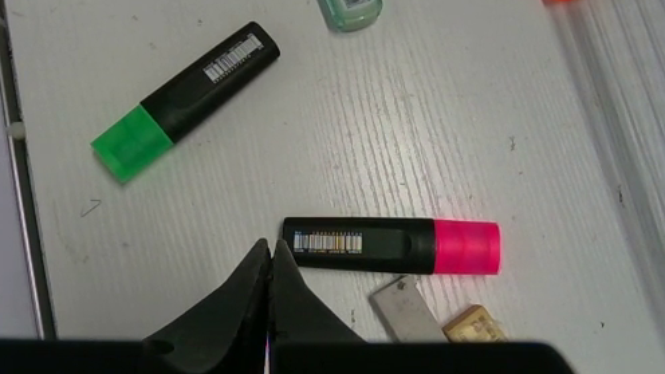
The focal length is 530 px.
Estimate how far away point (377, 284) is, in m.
0.262
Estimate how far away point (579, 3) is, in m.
0.285
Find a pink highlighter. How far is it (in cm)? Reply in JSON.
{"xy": [394, 245], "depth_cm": 25.0}
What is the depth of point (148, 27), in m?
0.282
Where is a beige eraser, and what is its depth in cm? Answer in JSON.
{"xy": [472, 326], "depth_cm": 24.8}
